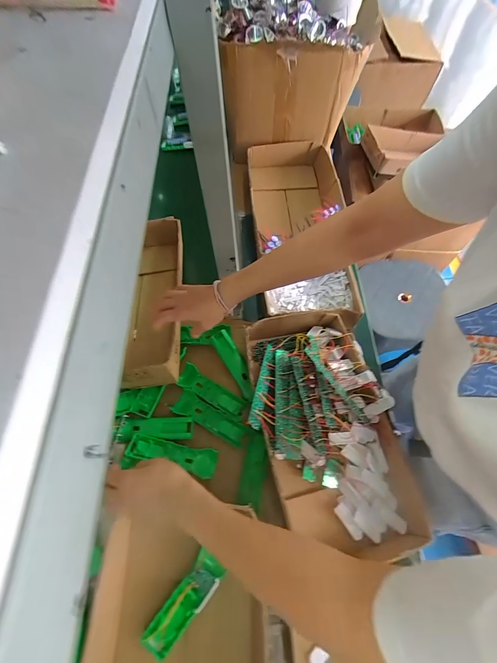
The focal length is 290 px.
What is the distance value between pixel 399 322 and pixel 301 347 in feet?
2.153

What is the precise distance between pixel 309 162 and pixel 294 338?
2.084ft

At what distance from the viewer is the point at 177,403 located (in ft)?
1.945

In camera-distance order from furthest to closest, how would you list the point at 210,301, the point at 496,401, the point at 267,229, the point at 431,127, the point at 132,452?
the point at 431,127
the point at 267,229
the point at 132,452
the point at 210,301
the point at 496,401

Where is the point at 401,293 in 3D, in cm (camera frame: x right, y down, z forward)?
(55.3, -13.9, 105.9)

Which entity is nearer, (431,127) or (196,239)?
(196,239)

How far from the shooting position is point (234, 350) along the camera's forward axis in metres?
0.629

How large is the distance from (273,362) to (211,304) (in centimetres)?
17.3

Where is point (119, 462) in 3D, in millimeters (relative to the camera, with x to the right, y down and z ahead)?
(-242, 246, 548)

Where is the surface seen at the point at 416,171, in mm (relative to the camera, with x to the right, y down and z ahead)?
(169, -161, 294)

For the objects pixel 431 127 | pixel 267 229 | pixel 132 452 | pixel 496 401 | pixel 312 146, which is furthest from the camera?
pixel 431 127

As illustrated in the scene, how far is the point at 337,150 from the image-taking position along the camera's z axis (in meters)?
1.365

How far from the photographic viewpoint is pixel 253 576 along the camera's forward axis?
0.294m

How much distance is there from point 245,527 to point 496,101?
464mm

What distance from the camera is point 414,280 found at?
1052 millimetres

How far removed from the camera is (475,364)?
0.269m

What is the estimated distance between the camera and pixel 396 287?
41.81 inches

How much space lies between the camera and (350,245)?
0.410 meters

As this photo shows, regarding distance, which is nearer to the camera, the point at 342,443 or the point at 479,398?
the point at 479,398

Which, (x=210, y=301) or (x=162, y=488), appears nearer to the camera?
(x=162, y=488)

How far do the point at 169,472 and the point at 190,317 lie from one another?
0.239 m

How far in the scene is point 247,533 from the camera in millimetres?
328
